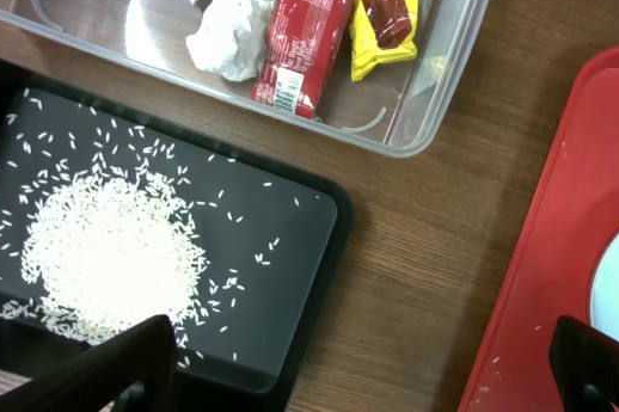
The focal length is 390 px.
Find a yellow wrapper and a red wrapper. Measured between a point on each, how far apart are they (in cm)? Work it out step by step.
Yellow wrapper: pixel (385, 18), depth ≈ 26.0 cm
Red wrapper: pixel (311, 16), depth ≈ 24.9 cm
Offset across the image ≈ 4.8 cm
Depth offset = 26.0 − 24.9 = 1.1 cm
Total distance = √(offset across the image² + depth offset²) = √(4.8² + 1.1²) = 4.9 cm
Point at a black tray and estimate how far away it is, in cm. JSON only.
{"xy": [218, 386], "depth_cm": 29.2}
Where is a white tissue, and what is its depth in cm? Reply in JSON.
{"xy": [226, 45], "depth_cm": 23.8}
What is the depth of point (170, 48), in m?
0.286
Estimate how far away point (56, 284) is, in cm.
27.8
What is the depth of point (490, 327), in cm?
31.0
